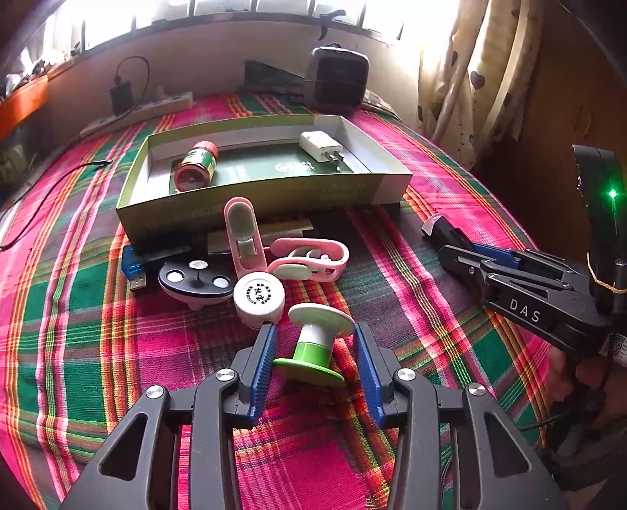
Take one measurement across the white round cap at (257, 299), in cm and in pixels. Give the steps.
Actual span ~ 2.6 cm
Edge pixels: (235, 305), (284, 293)
Apparent span = sqrt((284 - 235)**2 + (305 - 293)**2) = 50 px
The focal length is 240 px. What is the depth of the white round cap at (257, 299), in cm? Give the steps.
Distance from the camera = focal length * actual span / apparent span = 240 * 2.6 / 50 = 12.5 cm
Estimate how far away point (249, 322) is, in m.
0.117
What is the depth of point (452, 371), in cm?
12.5
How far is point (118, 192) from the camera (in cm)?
18.0
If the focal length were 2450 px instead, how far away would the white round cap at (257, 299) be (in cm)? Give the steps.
Distance from the camera = focal length * actual span / apparent span = 2450 * 2.6 / 50 = 127.4 cm
